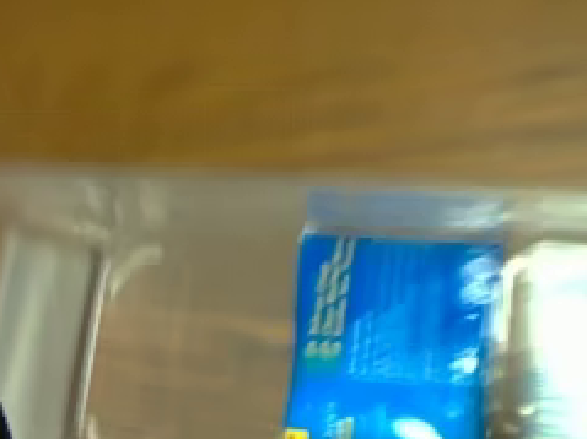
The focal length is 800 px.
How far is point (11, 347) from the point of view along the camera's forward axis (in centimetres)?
40.2

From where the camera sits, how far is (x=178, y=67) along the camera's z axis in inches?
15.82

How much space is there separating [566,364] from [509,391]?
23 mm

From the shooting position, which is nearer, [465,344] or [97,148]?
[465,344]

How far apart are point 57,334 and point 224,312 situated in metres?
0.085

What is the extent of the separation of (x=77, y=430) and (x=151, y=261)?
0.083m

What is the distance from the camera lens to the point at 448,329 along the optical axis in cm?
30.0

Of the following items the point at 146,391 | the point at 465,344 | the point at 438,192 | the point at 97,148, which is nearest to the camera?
the point at 465,344

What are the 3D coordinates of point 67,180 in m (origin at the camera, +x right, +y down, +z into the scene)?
(-0.111, -0.020, 0.410)

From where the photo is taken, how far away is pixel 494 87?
0.348 metres

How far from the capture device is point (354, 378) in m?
0.309

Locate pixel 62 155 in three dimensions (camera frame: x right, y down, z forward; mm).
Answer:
(-114, -33, 413)

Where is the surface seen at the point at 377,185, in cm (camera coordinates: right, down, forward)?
(3.9, -1.6, 35.8)

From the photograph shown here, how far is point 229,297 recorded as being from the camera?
1.217 feet

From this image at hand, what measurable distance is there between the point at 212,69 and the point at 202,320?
12.1cm

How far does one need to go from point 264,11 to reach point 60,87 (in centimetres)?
11.4

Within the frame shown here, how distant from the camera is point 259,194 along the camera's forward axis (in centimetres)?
37.5

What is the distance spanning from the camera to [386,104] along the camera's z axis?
1.192 feet

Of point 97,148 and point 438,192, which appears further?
point 97,148

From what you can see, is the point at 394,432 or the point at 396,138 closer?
the point at 394,432

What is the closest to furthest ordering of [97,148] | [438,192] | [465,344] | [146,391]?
[465,344], [438,192], [146,391], [97,148]

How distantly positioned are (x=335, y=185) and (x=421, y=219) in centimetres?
4.3

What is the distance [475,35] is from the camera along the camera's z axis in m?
0.355
